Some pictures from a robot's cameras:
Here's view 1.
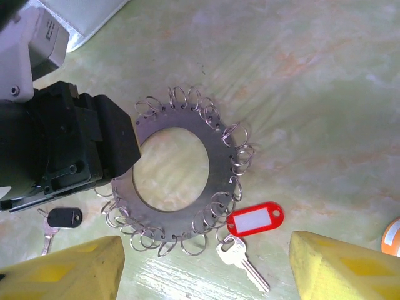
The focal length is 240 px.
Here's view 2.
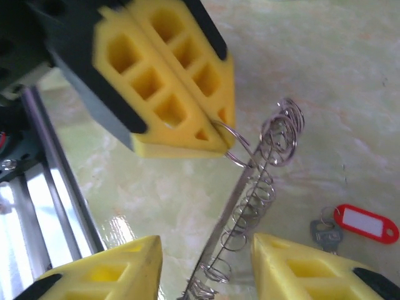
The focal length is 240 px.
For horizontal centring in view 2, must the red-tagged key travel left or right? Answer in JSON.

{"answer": "left"}

